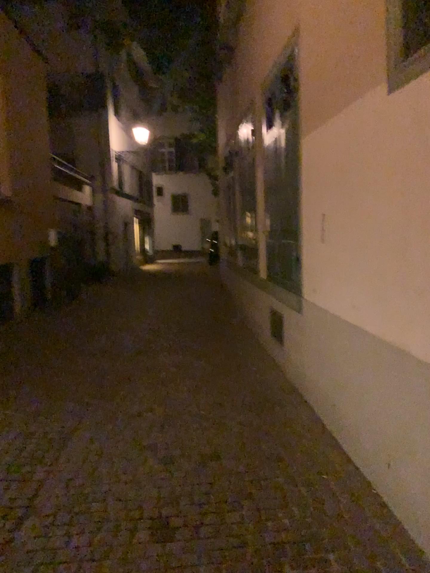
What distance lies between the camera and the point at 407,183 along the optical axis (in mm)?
2061

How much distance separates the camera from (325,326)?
10.9 feet

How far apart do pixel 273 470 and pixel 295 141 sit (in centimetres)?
257

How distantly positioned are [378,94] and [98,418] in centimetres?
307

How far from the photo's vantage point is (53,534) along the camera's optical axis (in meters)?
2.42

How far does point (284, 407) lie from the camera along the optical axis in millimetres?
3879

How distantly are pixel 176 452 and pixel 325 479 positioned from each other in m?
1.00

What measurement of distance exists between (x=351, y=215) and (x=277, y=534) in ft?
5.65

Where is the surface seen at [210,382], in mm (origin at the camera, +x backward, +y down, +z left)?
(-4539, 977, 34)

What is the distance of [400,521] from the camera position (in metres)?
2.30

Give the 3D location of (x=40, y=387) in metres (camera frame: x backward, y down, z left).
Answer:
(-4.55, 1.02, 1.66)

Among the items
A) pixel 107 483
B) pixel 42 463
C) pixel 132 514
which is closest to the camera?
pixel 132 514

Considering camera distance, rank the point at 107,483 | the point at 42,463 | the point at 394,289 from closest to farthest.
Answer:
the point at 394,289 → the point at 107,483 → the point at 42,463

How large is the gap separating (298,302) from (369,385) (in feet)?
6.03

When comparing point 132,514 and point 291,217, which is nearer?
point 132,514

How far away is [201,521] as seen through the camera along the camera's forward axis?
2453 millimetres

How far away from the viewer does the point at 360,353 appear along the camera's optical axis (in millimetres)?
2670

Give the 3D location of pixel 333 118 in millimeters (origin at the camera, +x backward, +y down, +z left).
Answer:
(-2926, -992, -734)

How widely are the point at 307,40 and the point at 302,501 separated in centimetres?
303

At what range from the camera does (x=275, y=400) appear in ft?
13.2

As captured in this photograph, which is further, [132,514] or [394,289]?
[132,514]

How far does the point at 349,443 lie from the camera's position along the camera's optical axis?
295 cm
